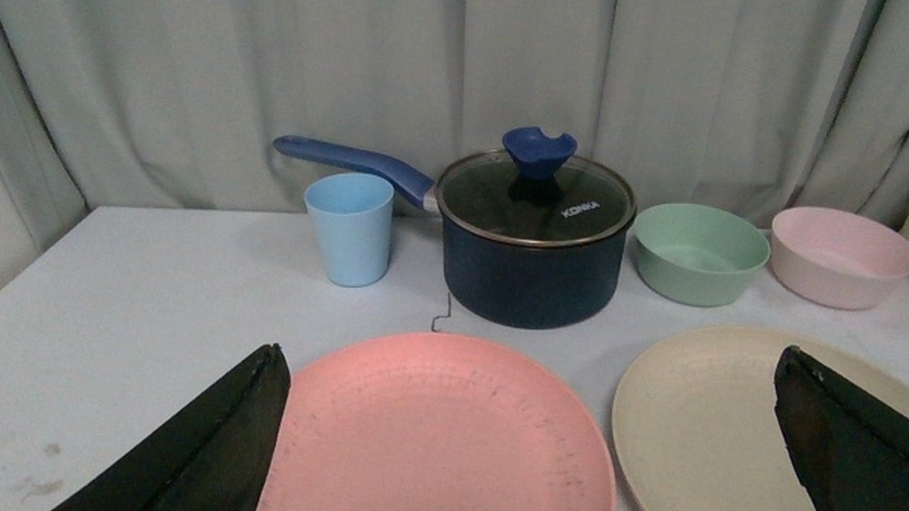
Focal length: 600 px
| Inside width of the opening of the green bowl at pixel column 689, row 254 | 4.5 inches |
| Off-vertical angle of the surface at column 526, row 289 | 5 degrees |
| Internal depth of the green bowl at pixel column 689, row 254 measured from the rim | 1.7 inches |
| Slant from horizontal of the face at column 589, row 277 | 86 degrees |
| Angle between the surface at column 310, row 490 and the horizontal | 2 degrees |
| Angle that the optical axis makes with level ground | 35 degrees |
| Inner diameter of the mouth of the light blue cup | 2.7 inches |
